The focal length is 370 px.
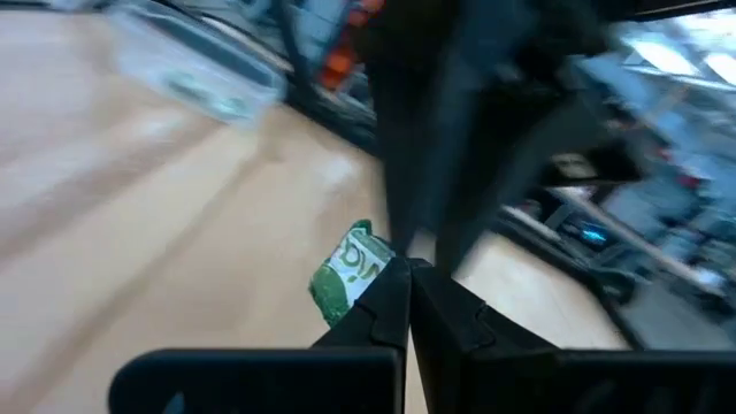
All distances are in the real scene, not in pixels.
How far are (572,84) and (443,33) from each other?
59 millimetres

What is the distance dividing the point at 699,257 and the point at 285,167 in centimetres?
295.1

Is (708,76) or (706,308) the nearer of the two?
(708,76)

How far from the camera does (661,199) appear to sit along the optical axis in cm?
203.2

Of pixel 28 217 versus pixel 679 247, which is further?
pixel 679 247

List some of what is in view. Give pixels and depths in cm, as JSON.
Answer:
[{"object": "packet", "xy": [350, 262], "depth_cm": 11.4}]

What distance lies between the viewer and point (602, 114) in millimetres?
140

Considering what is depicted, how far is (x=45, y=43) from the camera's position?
29.1 cm

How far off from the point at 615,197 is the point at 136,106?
7.685 ft

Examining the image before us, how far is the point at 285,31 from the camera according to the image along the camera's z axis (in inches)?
17.23

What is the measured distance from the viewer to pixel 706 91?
3823mm

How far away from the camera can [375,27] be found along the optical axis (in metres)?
0.121

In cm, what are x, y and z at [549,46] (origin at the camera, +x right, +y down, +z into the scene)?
(6.5, -5.9, 13.4)

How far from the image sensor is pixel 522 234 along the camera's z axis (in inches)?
21.17

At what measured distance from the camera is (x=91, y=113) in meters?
0.254

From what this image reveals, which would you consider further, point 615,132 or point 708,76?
point 708,76

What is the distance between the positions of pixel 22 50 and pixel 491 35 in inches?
13.16

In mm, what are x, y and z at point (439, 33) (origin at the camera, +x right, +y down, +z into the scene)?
(20, -51, 107)
